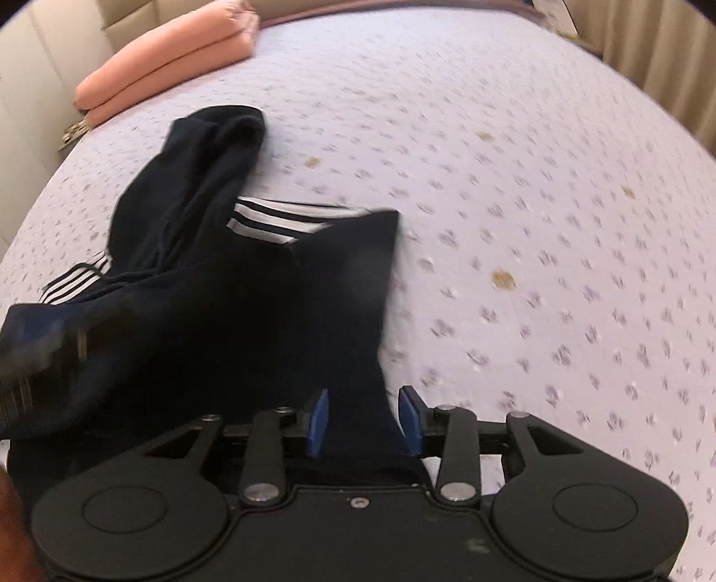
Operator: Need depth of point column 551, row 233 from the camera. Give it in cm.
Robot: It's about 29.7 cm away.
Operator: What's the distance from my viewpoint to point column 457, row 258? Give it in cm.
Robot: I'd estimate 29.2 cm.
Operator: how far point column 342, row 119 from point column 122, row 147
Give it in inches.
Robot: Looks like 20.7 in.
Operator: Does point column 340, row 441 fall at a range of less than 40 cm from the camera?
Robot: Yes.
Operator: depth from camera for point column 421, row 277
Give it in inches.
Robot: 11.2 in from the camera.
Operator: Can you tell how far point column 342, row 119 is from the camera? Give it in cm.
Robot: Roughly 44.9 cm from the viewpoint.
